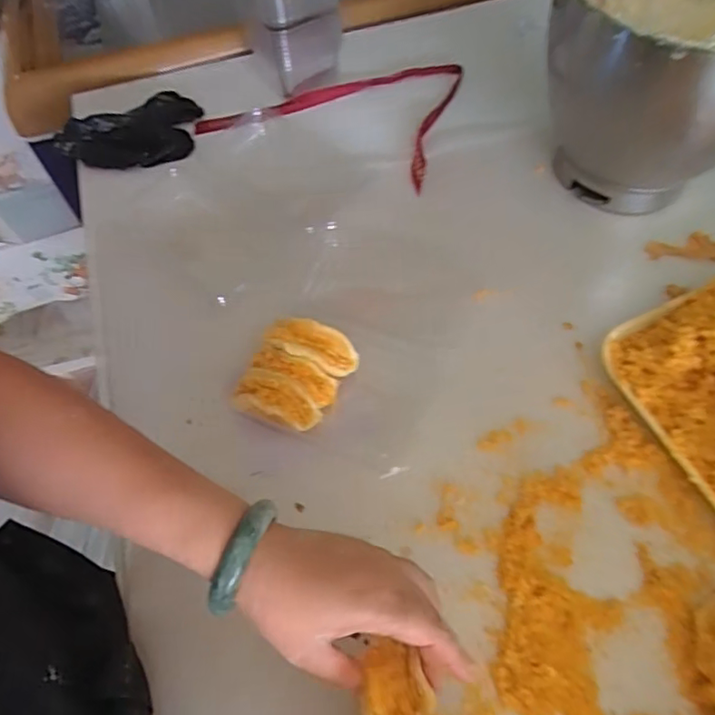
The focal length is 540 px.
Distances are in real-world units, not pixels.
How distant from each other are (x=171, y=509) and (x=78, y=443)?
0.228 feet

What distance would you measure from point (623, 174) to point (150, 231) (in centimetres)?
50.9

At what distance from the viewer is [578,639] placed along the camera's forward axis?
1.310 feet

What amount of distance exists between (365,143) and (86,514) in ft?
1.790

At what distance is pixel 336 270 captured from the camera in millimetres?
605

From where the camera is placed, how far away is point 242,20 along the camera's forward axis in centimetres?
77.6

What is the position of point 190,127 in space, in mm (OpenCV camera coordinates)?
(-219, -301, 710)

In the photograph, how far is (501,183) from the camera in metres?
0.655

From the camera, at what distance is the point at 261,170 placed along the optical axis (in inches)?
25.98

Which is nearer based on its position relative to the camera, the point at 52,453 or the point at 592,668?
the point at 52,453

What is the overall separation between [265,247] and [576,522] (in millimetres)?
400

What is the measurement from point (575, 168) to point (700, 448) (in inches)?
13.11

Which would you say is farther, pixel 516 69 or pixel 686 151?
pixel 516 69

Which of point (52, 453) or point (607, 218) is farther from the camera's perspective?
point (607, 218)

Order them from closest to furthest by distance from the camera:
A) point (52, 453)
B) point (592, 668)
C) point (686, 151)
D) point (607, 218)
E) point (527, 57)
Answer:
point (52, 453), point (592, 668), point (686, 151), point (607, 218), point (527, 57)

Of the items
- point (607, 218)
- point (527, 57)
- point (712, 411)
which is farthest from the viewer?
point (527, 57)

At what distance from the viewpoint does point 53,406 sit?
0.326 meters

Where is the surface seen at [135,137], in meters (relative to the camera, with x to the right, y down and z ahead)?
(-0.275, -0.273, 0.673)

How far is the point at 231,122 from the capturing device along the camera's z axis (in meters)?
0.717

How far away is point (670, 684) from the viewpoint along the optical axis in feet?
1.263

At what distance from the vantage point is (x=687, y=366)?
18.56 inches

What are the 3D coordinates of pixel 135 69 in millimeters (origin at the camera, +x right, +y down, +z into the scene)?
(-330, -428, 808)

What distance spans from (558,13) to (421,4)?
1.382ft
